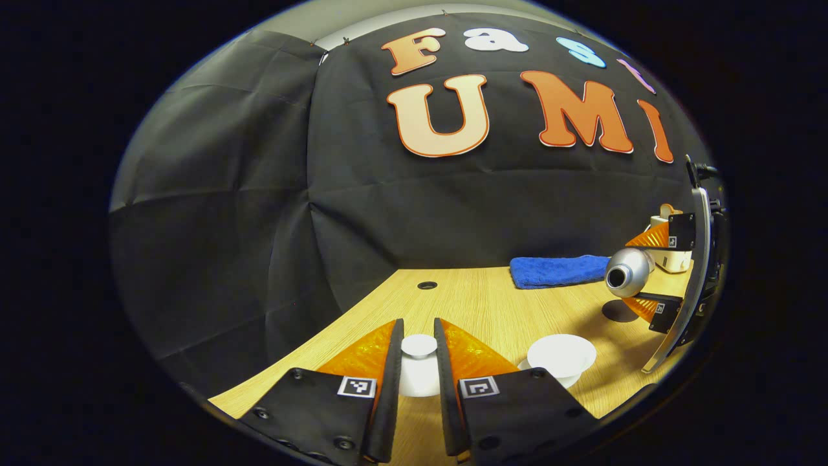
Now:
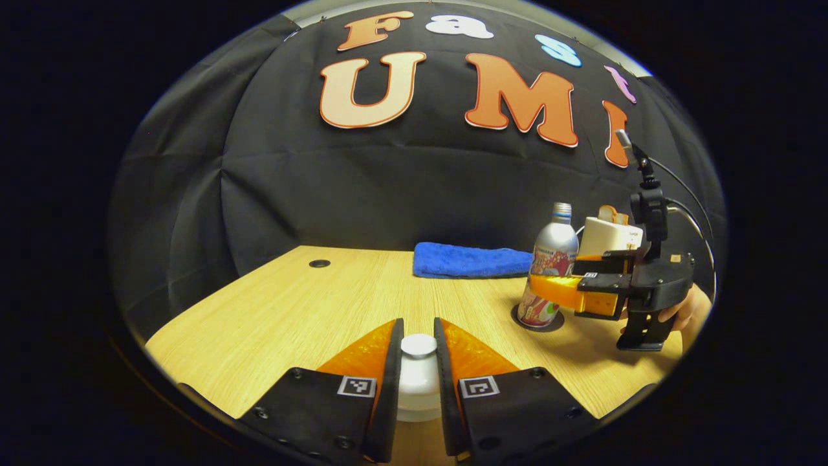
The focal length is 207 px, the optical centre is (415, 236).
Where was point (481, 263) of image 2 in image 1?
[572, 271]
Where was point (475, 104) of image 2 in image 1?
[545, 125]
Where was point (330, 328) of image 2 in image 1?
hidden
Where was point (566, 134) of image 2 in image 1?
[622, 141]
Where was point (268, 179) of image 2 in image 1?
[362, 209]
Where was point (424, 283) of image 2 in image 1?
[528, 294]
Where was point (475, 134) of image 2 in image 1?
[551, 154]
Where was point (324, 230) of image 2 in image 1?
[425, 253]
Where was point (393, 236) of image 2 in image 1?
[491, 254]
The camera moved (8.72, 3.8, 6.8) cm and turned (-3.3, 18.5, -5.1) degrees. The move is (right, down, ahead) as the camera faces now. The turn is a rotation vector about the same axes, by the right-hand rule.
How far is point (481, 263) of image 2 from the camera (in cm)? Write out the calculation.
Same point in image 1: (572, 271)
Lens distortion: too large to triangulate
Estimated depth ~ 47.4 cm
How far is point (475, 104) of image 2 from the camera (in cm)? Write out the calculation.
Same point in image 1: (545, 125)
Lens distortion: too large to triangulate
Estimated depth ~ 42.7 cm
